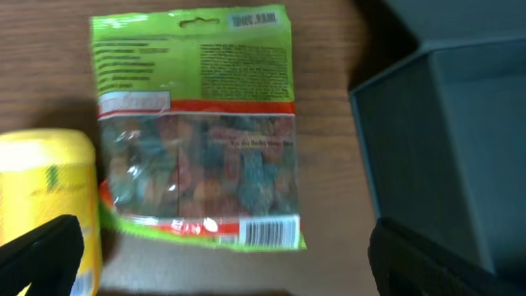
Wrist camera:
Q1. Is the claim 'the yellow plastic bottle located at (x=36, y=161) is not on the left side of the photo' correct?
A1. no

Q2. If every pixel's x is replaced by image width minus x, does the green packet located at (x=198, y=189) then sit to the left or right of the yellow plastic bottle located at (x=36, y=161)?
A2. left

